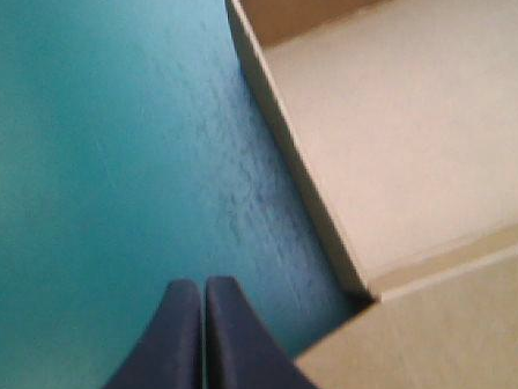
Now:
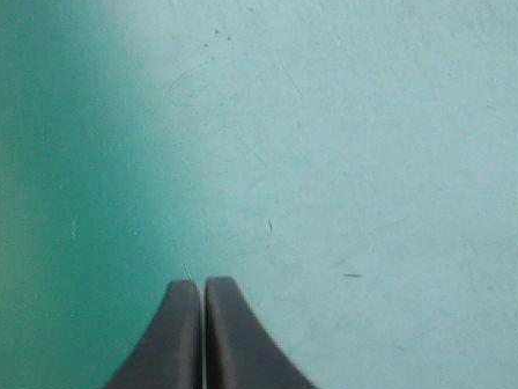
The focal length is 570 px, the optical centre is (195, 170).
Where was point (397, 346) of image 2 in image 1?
out of view
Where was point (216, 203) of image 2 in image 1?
out of view
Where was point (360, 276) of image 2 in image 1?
out of view
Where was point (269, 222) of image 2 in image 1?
out of view
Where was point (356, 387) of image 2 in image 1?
out of view
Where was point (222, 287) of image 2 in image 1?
on the gripper
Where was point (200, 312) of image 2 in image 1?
on the gripper
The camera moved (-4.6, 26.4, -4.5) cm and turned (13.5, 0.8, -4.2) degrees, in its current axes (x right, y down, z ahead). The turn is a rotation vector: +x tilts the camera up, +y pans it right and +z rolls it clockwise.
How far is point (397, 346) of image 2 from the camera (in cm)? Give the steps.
Match in image 1: out of view, so can't triangulate
Depth ~ 27.4 cm
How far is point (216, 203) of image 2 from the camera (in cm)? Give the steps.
Match in image 1: out of view, so can't triangulate
Depth ~ 31.6 cm
